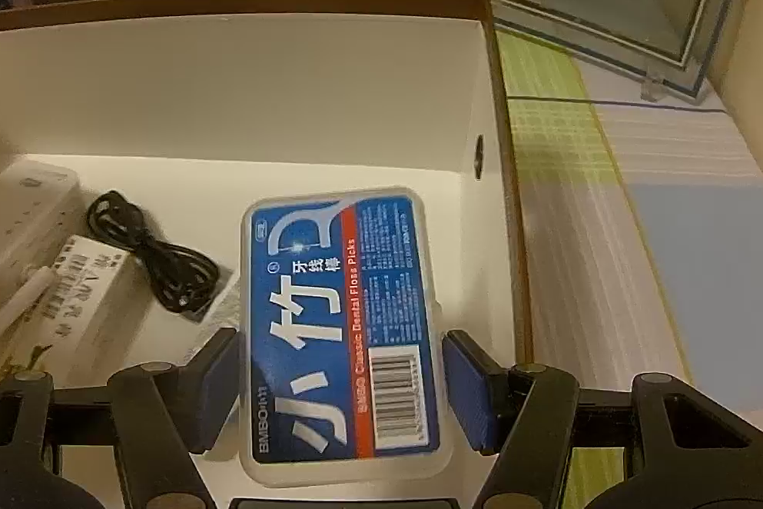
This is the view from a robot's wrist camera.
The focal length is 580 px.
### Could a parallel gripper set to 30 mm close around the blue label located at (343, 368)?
no

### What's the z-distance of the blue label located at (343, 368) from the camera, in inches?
5.1

